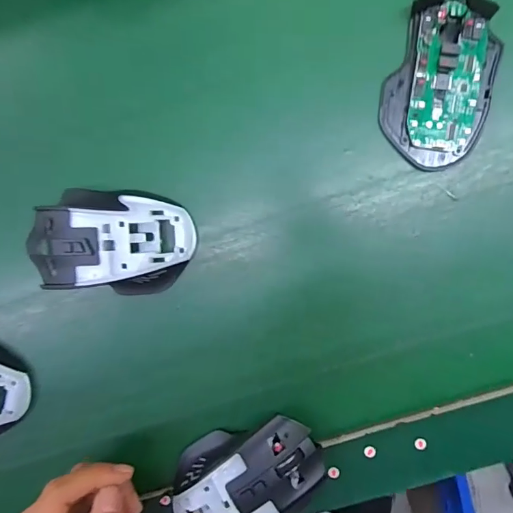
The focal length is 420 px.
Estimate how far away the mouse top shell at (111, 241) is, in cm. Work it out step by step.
Edge pixels: (27, 237), (197, 243)
Real size ~ 12.3 cm
Apparent size = sqrt((197 - 27)**2 + (243 - 237)**2) = 170 px
Depth = focal length * real size / apparent size = 420 * 12.3 / 170 = 30.4 cm
